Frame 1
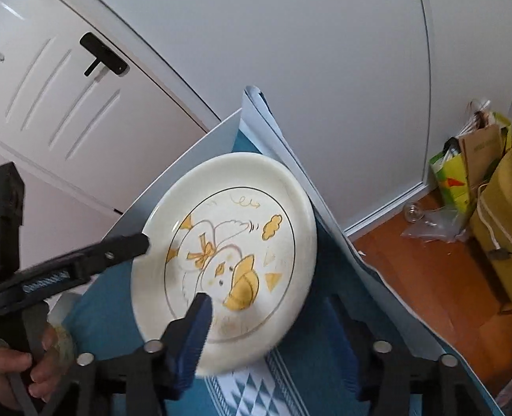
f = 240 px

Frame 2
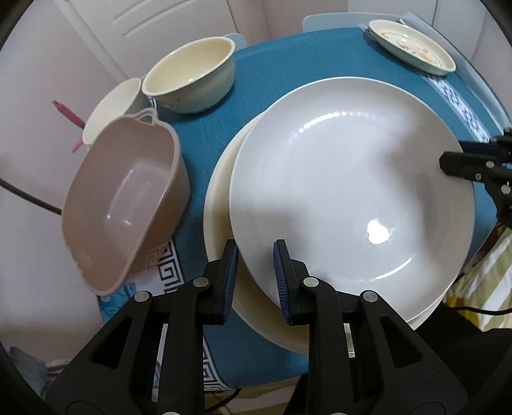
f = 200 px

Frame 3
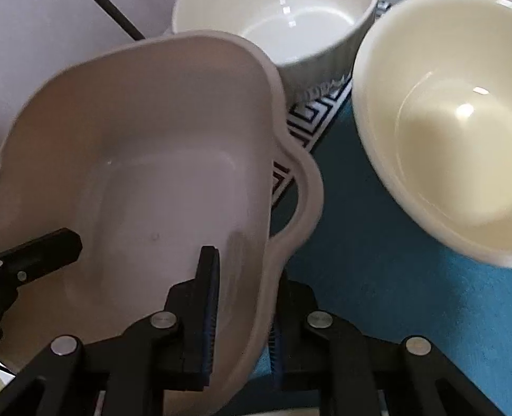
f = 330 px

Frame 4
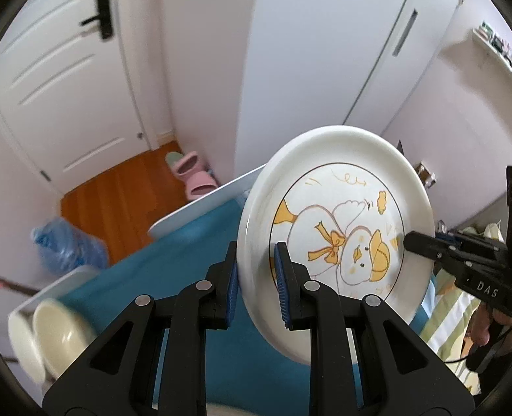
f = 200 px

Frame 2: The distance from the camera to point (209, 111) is 233 mm.
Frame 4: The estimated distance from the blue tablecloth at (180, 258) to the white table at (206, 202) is 81 mm.
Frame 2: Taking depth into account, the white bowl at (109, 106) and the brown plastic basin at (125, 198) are 182 mm apart.
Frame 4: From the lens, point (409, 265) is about 140 mm away.
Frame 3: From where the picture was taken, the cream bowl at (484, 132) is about 124 mm away.
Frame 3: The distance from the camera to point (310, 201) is 86 mm.
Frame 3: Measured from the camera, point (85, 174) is 174 mm away.
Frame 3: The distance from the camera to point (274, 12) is 176 mm.
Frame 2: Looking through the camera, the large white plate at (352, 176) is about 142 mm away.
